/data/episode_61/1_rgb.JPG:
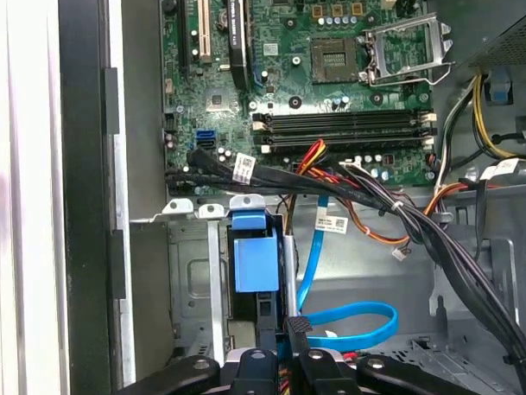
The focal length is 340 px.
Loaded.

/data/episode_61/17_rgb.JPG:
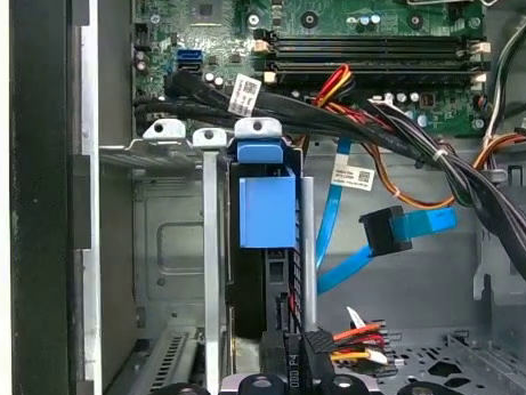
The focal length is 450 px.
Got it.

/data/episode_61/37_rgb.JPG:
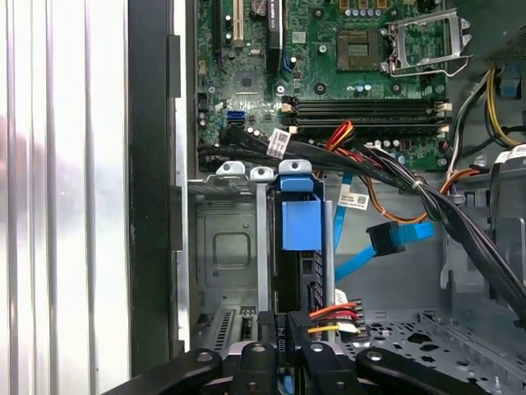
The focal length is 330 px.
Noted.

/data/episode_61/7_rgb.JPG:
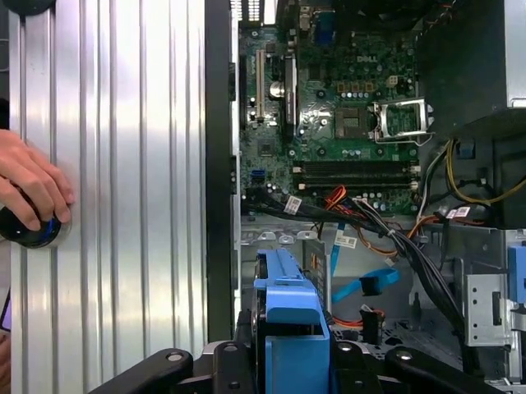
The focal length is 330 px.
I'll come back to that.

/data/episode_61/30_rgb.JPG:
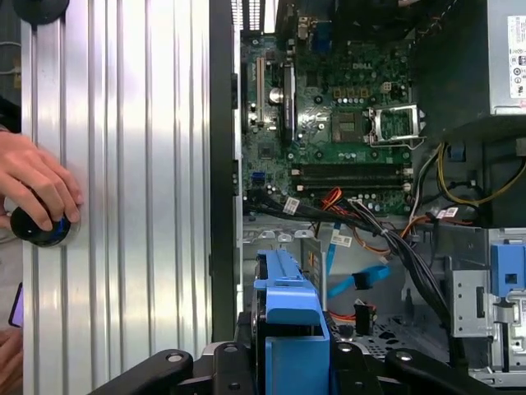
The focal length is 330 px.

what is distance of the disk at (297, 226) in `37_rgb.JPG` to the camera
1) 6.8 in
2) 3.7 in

1)

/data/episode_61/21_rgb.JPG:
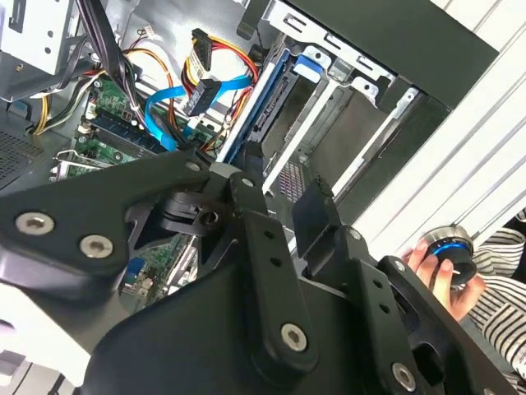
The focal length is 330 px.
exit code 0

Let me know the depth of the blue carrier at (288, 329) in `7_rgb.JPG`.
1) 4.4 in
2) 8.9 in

1)

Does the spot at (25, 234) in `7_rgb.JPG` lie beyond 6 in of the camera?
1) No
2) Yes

2)

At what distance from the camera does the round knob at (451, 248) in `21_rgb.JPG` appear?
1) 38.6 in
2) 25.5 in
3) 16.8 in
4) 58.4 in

3)

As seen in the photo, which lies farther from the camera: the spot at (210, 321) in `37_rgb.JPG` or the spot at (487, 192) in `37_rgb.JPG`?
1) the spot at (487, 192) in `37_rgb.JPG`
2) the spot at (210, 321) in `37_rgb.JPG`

2)

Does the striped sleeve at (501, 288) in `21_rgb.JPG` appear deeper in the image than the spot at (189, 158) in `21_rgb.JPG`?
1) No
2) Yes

2)

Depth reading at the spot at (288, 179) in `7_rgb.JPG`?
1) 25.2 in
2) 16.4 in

2)

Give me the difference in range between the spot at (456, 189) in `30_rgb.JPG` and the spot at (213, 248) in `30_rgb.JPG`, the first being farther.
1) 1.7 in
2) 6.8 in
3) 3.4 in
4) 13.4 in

2)

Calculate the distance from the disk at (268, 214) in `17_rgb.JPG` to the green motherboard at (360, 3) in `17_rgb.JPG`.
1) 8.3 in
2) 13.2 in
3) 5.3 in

1)

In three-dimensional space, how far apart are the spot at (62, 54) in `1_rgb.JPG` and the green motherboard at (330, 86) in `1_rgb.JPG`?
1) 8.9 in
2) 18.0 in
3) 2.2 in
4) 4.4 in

1)

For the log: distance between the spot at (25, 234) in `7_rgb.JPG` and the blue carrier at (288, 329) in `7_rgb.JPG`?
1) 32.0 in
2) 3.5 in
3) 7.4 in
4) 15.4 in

4)

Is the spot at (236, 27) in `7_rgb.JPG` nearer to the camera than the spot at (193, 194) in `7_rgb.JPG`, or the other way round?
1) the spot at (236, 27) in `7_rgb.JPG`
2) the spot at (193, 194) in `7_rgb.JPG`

1)

